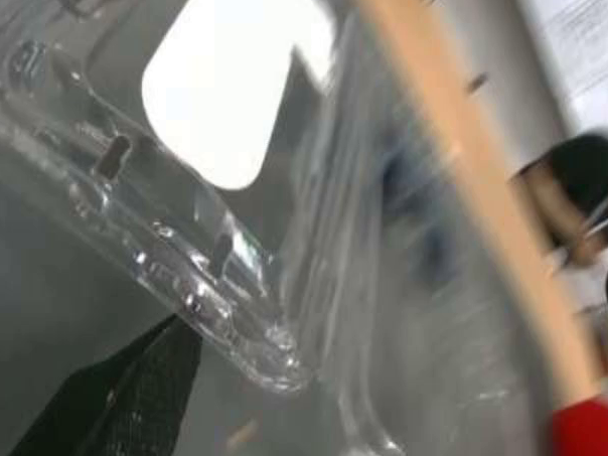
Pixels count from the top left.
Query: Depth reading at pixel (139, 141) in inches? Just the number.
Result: 6.1
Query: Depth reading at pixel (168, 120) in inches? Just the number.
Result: 6.6
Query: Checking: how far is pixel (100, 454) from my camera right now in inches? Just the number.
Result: 3.0
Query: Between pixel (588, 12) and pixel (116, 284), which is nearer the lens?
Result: pixel (116, 284)
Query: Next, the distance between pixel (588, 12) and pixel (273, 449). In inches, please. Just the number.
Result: 108.1
